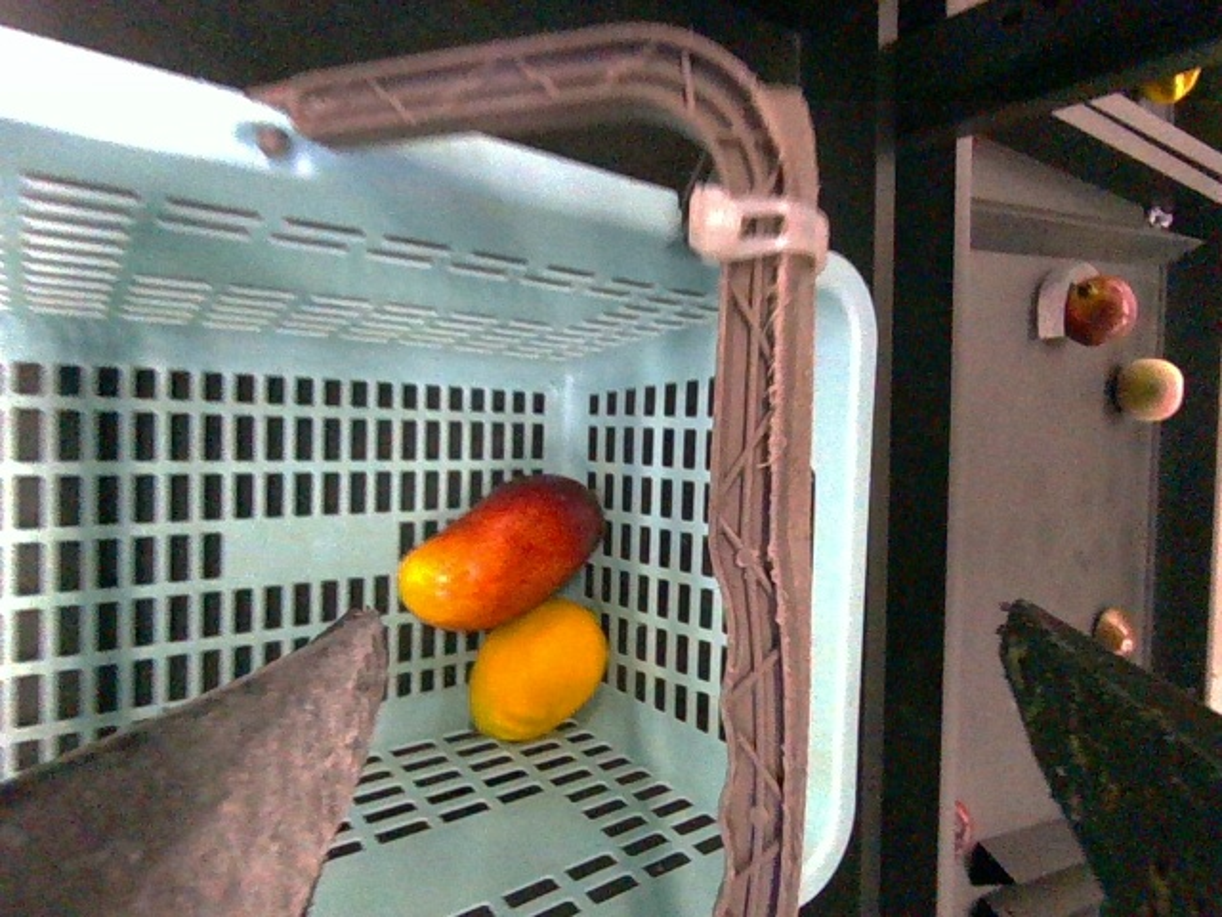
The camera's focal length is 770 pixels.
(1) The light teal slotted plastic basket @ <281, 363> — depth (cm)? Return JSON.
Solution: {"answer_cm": 36.4}
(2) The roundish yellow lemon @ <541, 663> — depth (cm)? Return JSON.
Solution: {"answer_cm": 40.2}
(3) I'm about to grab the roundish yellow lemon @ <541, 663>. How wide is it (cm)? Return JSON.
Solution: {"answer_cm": 8.1}
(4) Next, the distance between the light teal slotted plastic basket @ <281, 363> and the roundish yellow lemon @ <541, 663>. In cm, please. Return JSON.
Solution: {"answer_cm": 19.9}
